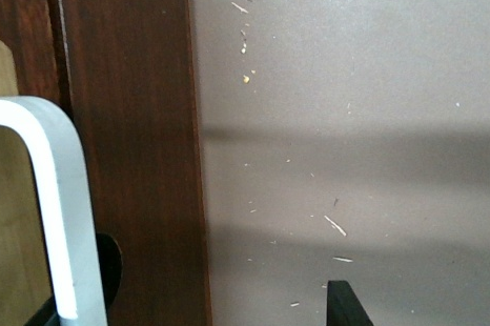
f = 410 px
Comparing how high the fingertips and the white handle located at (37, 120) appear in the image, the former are lower.
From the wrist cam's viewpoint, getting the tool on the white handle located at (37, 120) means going up.
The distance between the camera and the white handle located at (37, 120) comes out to 11.1 cm.
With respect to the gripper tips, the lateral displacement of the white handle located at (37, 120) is 4.3 cm to the left.
